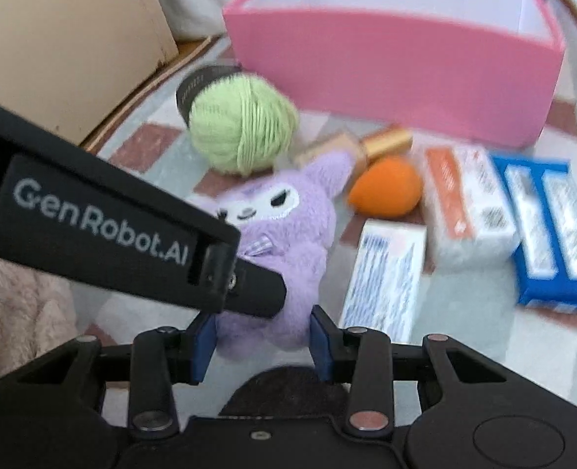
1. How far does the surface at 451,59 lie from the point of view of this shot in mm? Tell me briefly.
About 222mm from the camera.
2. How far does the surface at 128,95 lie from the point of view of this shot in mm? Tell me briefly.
About 445mm from the camera.
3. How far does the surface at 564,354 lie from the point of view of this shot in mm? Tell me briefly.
About 169mm from the camera.
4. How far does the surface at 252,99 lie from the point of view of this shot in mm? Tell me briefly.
About 266mm from the camera.
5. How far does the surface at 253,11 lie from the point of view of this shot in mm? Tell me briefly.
About 262mm from the camera.
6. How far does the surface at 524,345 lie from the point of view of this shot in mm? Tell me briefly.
About 179mm from the camera.
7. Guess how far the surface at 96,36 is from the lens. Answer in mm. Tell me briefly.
Around 365mm.
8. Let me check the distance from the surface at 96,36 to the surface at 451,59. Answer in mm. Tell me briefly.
My estimate is 402mm.
